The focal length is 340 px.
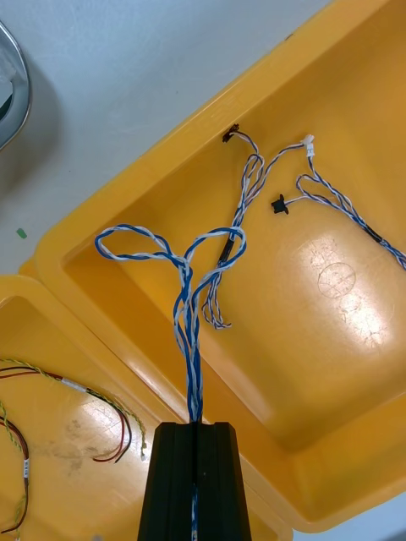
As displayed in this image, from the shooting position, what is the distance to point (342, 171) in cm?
24.5

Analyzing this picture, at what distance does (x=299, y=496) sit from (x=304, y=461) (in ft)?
0.119

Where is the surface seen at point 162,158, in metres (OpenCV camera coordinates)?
(-0.017, -0.059, 0.176)

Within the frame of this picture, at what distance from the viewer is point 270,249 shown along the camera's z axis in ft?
0.869

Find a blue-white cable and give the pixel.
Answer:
(188, 292)

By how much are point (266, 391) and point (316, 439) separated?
0.087 m

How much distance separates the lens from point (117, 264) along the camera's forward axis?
264 millimetres

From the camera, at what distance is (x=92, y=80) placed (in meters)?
0.220

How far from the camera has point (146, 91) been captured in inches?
8.81

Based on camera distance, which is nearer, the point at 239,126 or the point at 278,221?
the point at 239,126

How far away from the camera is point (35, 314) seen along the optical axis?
275 millimetres

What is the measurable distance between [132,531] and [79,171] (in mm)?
395

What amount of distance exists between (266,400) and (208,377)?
0.231 feet

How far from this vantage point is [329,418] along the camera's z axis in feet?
1.091

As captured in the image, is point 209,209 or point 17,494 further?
point 17,494

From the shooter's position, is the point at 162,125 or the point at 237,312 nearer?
the point at 162,125

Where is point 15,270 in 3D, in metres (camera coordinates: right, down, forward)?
(-0.144, 0.001, 0.265)

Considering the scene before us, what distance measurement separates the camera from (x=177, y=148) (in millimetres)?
175

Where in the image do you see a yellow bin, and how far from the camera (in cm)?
[339,339], 29.8 cm
